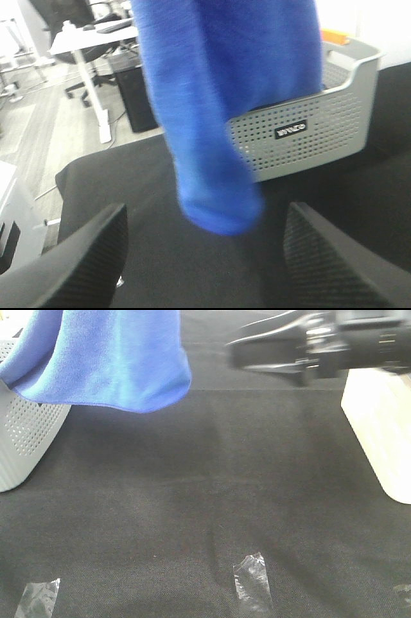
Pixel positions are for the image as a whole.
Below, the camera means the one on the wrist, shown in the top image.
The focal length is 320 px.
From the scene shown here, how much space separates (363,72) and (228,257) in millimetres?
304

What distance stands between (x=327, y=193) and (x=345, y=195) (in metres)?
0.023

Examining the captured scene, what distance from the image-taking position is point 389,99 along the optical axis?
24.96 inches

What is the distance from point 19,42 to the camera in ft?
11.384

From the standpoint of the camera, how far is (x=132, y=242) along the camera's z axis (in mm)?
460

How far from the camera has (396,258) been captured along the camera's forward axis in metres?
0.375

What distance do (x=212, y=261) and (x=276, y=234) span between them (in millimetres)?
91

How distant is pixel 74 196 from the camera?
0.561m

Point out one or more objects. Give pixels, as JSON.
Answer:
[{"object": "hanging towel", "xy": [224, 96]}, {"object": "basket", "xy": [301, 134]}]

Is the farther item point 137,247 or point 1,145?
point 1,145

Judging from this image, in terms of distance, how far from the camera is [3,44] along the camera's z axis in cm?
343.6

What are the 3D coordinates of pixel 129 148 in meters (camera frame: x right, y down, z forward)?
(-0.153, 0.011, 0.649)

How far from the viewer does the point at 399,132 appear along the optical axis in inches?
21.76

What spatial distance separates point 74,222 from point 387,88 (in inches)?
25.33

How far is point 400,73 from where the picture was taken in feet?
2.303

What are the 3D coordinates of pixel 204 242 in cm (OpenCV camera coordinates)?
(-0.2, 13.6, 44.0)

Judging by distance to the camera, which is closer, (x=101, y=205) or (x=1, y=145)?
(x=101, y=205)

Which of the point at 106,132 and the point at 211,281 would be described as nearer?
the point at 211,281
